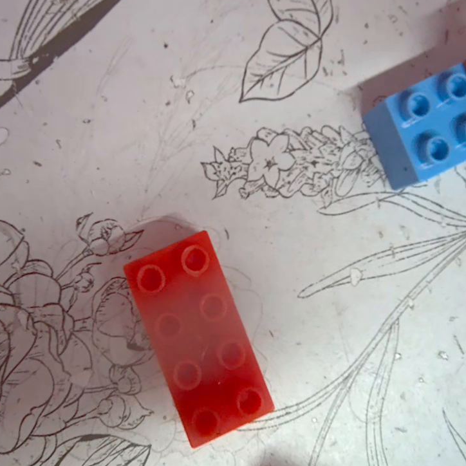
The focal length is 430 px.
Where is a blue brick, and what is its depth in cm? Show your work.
Pixel: (427, 129)
Edges: (410, 88), (447, 168)
Size in the image = sqrt((447 - 410)**2 + (168 - 88)**2) = 88 px
Physical size ~ 3.0 cm
Depth = focal length * physical size / size in the image = 430 * 3.0 / 88 = 14.7 cm
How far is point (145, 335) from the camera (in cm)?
16.8
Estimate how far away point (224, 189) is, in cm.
17.2
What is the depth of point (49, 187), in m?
0.167
